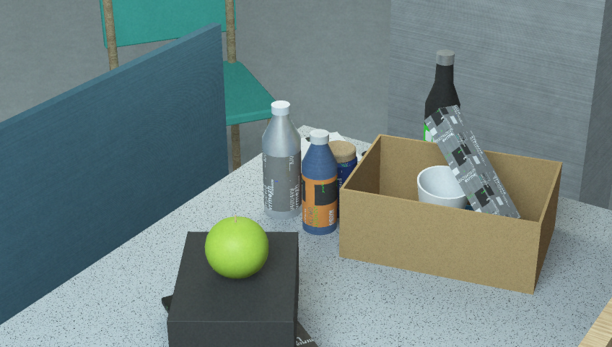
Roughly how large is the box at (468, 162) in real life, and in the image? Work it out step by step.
Actual span ≈ 18.4 cm
Edge pixels: (438, 108), (498, 215)
Apparent span = √((498 − 438)² + (215 − 108)²) = 123 px
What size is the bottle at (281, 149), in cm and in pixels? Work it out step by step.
Actual span ≈ 20.0 cm
Edge pixels: (280, 100), (283, 219)
Apparent span = √((283 − 280)² + (219 − 100)²) = 119 px
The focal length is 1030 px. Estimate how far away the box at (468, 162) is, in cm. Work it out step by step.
Distance = focal length × actual span ÷ apparent span = 1030 × 18.4 ÷ 123 = 154.1 cm
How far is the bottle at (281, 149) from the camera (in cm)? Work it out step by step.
Distance = focal length × actual span ÷ apparent span = 1030 × 20.0 ÷ 119 = 173.1 cm
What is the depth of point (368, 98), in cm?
417.5
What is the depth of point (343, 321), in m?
1.451
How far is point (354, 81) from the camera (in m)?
4.333
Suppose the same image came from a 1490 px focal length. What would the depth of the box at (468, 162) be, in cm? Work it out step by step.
Distance = focal length × actual span ÷ apparent span = 1490 × 18.4 ÷ 123 = 222.9 cm
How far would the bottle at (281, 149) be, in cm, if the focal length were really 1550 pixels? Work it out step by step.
Distance = focal length × actual span ÷ apparent span = 1550 × 20.0 ÷ 119 = 260.5 cm
